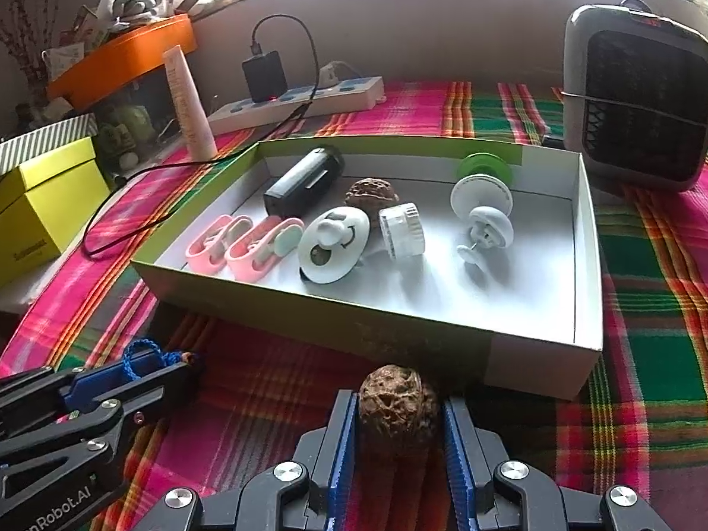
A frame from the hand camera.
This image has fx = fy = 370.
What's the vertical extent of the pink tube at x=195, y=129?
It stands 136 mm high.
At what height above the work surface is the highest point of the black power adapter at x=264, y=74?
Its top is 88 mm up.
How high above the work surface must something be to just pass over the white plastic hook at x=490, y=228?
It reaches 26 mm.
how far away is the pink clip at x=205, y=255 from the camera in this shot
194 mm or so.
